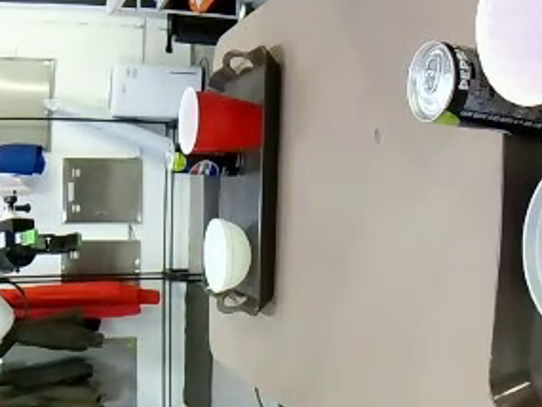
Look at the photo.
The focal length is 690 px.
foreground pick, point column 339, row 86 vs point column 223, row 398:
point column 339, row 86
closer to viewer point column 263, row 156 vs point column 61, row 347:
point column 263, row 156
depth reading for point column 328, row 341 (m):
0.81
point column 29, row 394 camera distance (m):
4.20
